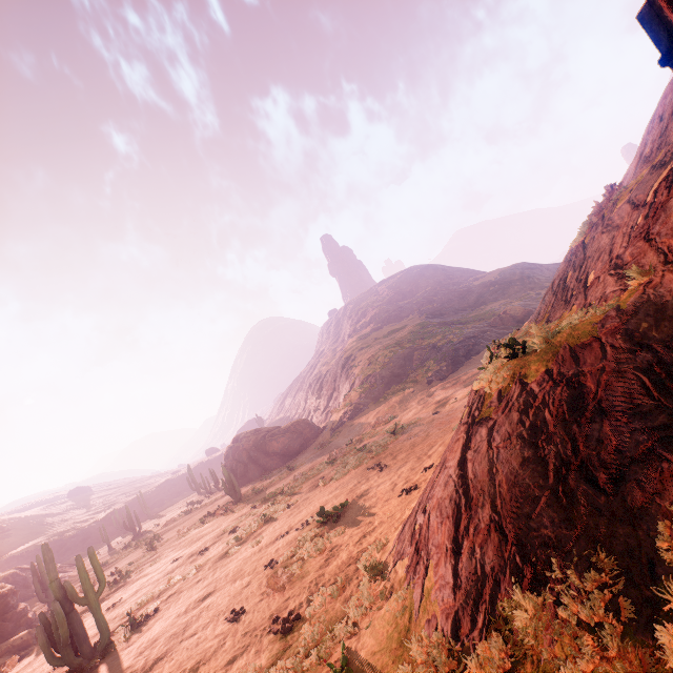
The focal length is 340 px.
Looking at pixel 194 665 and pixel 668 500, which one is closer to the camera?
pixel 668 500

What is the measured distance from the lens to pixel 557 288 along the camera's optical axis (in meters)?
10.9

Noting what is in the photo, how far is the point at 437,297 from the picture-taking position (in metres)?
66.5

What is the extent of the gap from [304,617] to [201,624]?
4223 mm

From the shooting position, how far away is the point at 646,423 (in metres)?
4.30

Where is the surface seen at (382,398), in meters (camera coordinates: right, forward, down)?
(4.76, 35.03, 6.40)

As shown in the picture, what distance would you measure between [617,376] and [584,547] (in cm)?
235

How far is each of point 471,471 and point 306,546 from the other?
7240 millimetres

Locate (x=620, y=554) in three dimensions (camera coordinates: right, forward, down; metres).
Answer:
(3.27, 3.87, 2.51)

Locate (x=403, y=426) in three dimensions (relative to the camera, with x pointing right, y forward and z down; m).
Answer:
(4.14, 20.86, 5.57)

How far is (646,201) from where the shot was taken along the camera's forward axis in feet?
23.1

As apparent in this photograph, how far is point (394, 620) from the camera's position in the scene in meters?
5.52

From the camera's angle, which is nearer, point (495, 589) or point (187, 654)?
point (495, 589)

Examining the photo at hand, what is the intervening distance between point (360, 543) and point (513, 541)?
214 inches

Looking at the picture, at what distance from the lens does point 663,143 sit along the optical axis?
8914 millimetres

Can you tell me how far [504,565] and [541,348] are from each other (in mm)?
3604

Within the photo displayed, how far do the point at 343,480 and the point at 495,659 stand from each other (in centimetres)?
1299

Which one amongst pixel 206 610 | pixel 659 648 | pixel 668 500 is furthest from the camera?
pixel 206 610

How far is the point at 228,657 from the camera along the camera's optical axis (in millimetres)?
7062

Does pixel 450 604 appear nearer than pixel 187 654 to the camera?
Yes

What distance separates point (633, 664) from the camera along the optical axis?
129 inches

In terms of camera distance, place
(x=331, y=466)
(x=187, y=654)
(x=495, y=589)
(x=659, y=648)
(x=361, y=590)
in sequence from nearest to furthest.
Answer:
(x=659, y=648) → (x=495, y=589) → (x=361, y=590) → (x=187, y=654) → (x=331, y=466)

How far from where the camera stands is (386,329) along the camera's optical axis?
60969 mm
